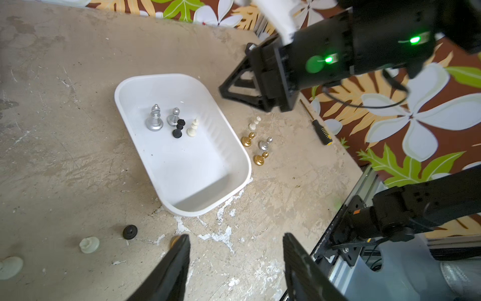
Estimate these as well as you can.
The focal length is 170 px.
tool tip to the white rounded plastic storage box near (193, 166), distance please
Round it. ~25cm.
